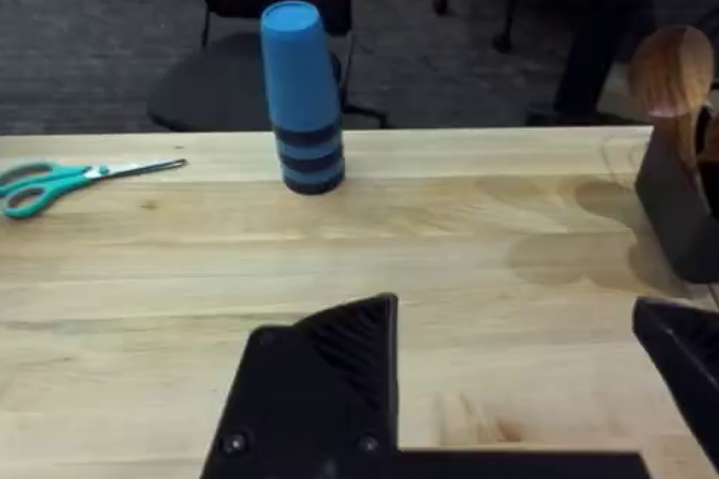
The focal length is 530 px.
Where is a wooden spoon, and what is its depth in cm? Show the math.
Pixel: (671, 73)
Opposite edges: (628, 85), (704, 101)
Apparent span = sqrt((704 - 628)**2 + (101 - 85)**2) = 78 px
Actual span ~ 6.5 cm
Depth = focal length * actual span / apparent span = 530 * 6.5 / 78 = 44.2 cm
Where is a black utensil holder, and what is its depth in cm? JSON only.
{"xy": [710, 228], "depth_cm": 45.2}
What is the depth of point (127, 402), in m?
0.478
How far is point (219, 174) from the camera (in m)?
0.645
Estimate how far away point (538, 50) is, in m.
2.245
